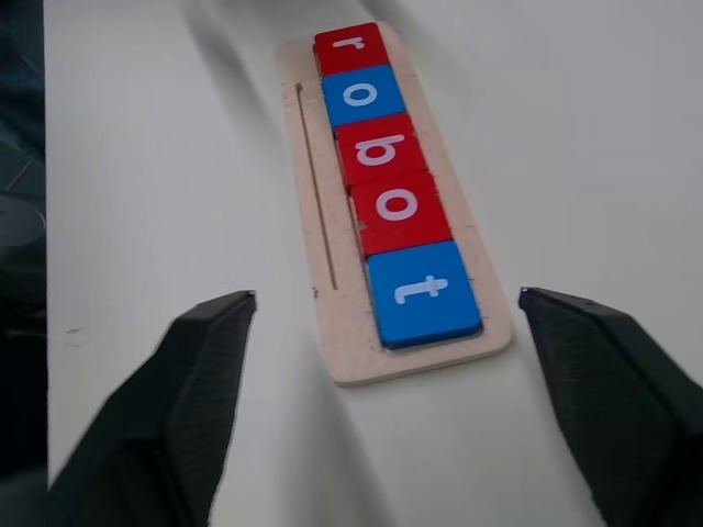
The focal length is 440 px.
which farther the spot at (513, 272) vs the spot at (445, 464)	the spot at (513, 272)
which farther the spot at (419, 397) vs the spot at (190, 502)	the spot at (419, 397)
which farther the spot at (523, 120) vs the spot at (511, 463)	the spot at (523, 120)
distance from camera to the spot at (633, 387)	2.6 inches
